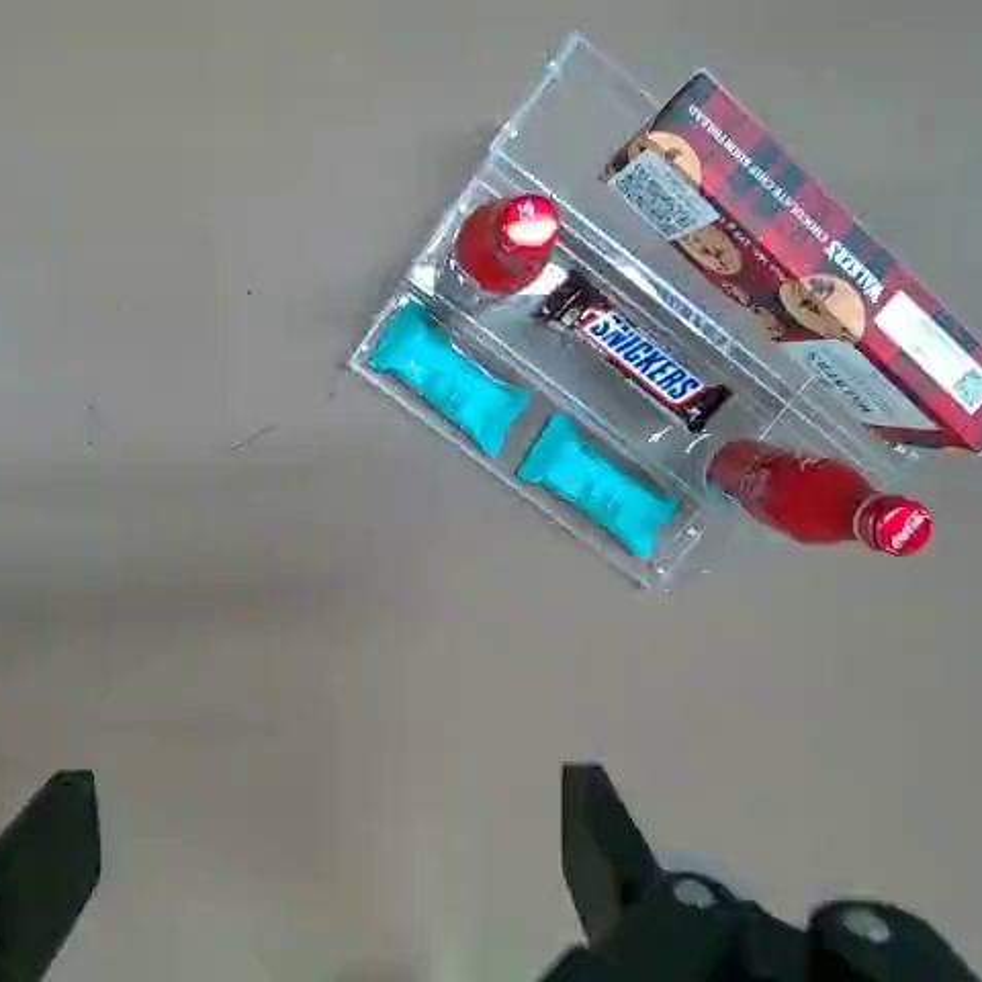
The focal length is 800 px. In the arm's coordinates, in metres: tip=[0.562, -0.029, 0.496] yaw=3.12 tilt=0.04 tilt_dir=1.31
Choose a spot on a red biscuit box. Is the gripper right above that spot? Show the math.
Red biscuit box: pixel (817, 258)
Spot straight below the gripper: (377, 470)
Gap right in the picture ≈ 0.220 m
Gap up in the picture ≈ 0.132 m
Picture right, in the arm's axes = (cos(yaw), sin(yaw)) = (cos(3.12), sin(3.12)) = (-1.000, 0.022)
Picture up, in the arm's axes = (-sin(yaw), cos(yaw)) = (-0.022, -1.000)
Move = gap right × picture right + gap up × picture up = 0.220 × (-1.000, 0.022) + 0.132 × (-0.022, -1.000) = (-0.223, -0.127) m
New position = tip + move = (0.562, -0.029) + (-0.223, -0.127) = (0.339, -0.156) m
Distance to move = √((-0.223)² + (-0.127)²) = 0.257 m
Lined up (within 0.02 m)? 0.257 ≥ 0.02, so no
